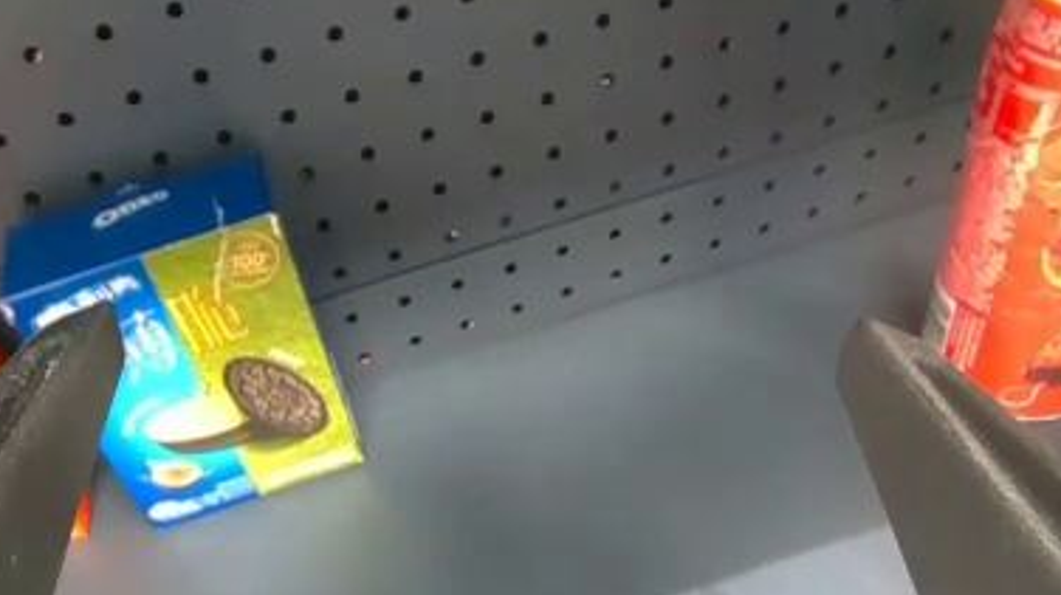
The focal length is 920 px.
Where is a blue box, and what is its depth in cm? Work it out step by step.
Pixel: (227, 427)
Edge pixels: (113, 190), (227, 502)
Apparent size = √((227 - 113)² + (502 - 190)²) = 332 px
Physical size ≈ 13.8 cm
Distance from the camera = focal length × physical size / apparent size = 920 × 13.8 / 332 = 38.2 cm
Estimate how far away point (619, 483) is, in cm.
38.3
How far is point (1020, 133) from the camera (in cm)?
30.8
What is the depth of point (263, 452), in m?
0.39
